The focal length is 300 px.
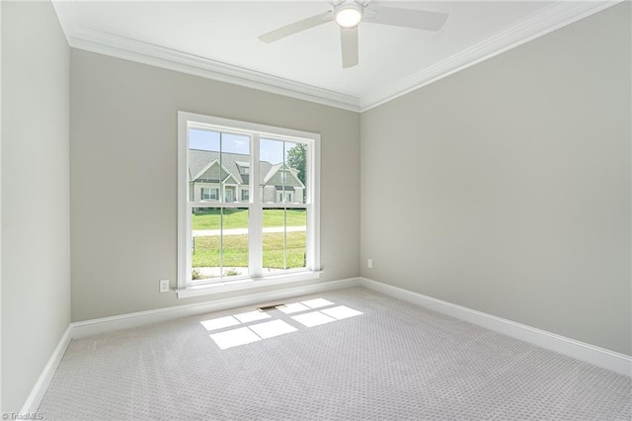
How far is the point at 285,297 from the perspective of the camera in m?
3.68

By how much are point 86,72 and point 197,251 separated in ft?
6.15

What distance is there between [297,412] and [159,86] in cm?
299

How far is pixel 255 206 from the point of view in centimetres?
354

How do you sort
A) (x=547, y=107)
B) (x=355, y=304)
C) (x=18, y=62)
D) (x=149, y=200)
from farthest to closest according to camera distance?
(x=355, y=304)
(x=149, y=200)
(x=547, y=107)
(x=18, y=62)

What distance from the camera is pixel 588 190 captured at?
2174 mm

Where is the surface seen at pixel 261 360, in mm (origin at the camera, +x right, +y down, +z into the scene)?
(-403, 1100, 2213)

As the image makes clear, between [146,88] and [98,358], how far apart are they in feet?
7.64

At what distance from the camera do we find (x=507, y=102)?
263cm

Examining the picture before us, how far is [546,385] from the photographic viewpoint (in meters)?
1.90

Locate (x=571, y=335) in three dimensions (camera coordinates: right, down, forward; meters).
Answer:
(1.92, 0.94, 2.27)

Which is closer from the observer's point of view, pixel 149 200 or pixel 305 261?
pixel 149 200

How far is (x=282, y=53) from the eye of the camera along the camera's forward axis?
2.94 metres

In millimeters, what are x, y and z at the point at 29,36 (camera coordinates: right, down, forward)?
(-1558, -947, 1635)

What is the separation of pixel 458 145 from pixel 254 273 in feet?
8.58

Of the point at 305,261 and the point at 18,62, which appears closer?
the point at 18,62

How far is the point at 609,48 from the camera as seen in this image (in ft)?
6.81

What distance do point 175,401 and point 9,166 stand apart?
1.47 meters

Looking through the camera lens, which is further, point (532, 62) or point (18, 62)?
point (532, 62)

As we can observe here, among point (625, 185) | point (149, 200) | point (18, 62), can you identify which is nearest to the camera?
point (18, 62)

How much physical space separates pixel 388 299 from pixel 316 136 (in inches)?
87.7

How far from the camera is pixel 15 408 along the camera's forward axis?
4.62 feet

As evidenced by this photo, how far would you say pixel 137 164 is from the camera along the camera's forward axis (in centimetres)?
281
